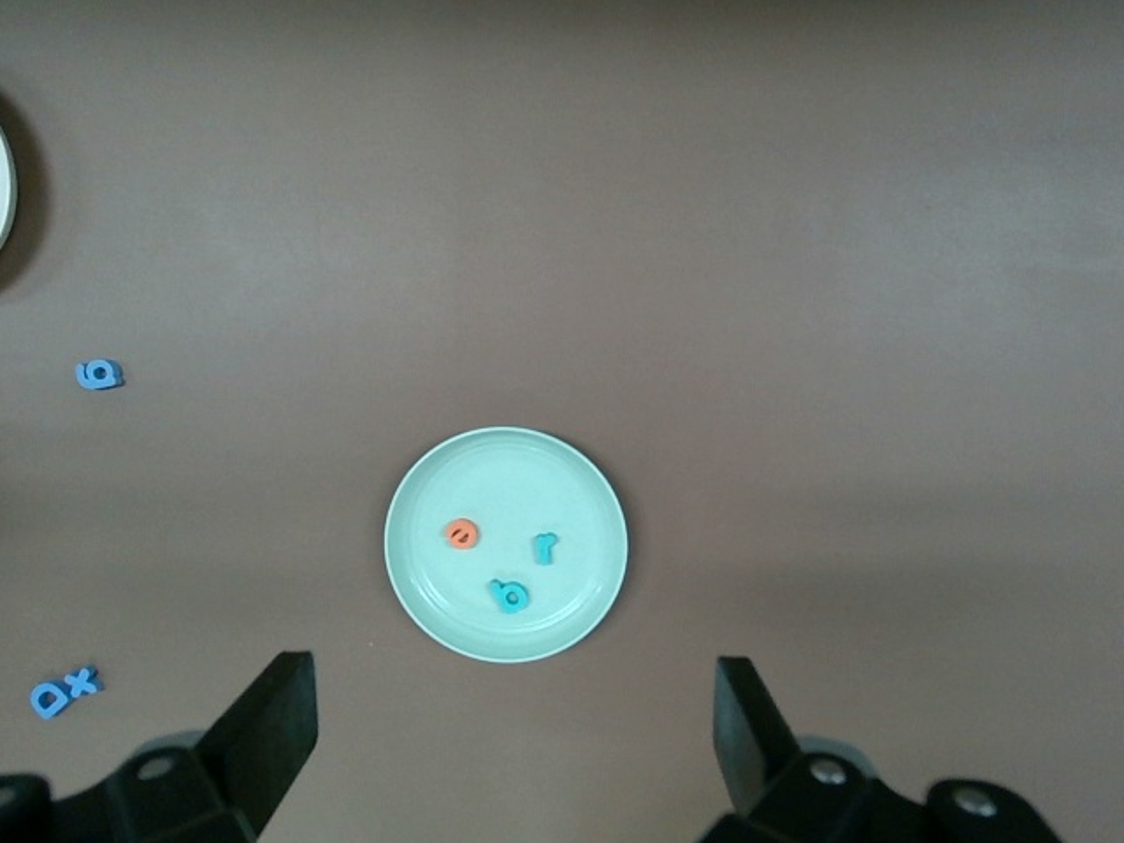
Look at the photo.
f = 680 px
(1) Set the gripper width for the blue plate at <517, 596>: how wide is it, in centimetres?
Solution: 19.7 cm
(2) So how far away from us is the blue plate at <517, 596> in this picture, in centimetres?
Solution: 57.1 cm
